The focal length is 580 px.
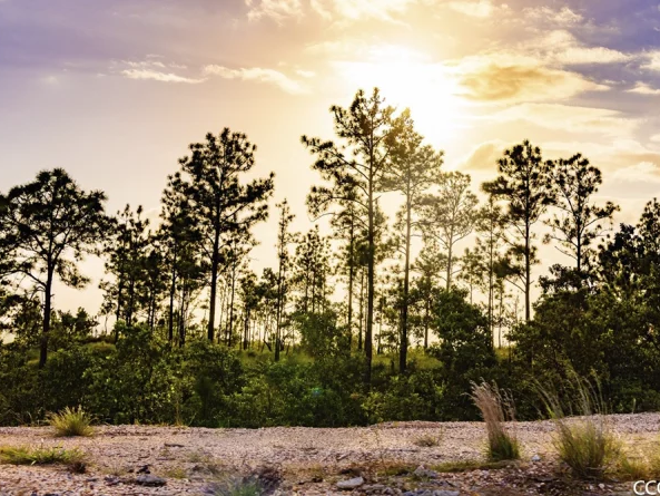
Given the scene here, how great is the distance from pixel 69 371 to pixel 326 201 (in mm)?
11553

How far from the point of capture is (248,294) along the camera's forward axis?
55323mm

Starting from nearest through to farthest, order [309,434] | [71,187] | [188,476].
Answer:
[188,476] → [309,434] → [71,187]

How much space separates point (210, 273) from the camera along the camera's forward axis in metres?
30.8

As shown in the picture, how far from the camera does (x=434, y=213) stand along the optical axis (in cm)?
3494

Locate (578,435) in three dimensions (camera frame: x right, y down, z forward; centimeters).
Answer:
(267, 201, 622)

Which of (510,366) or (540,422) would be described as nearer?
(540,422)

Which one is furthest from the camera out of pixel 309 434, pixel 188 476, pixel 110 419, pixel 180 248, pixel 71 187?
pixel 180 248

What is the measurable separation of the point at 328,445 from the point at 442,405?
8807 millimetres

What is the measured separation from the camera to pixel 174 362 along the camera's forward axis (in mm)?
18069

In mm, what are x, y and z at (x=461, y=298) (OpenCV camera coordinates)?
(4427, 1686, 19602)

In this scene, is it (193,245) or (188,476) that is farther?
(193,245)

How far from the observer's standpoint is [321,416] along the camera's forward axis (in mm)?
17243

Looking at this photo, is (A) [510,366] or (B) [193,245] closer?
(A) [510,366]

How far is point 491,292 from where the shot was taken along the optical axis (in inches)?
1838

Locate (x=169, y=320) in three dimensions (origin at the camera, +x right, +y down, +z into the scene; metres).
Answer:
(-12.17, 5.50, 44.69)

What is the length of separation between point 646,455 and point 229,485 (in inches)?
186

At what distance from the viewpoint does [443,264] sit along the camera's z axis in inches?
1438

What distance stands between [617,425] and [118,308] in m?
45.7

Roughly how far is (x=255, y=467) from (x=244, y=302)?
2045 inches

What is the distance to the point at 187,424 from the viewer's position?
15.7m

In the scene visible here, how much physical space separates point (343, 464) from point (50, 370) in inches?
510

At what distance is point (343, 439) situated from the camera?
10.3m
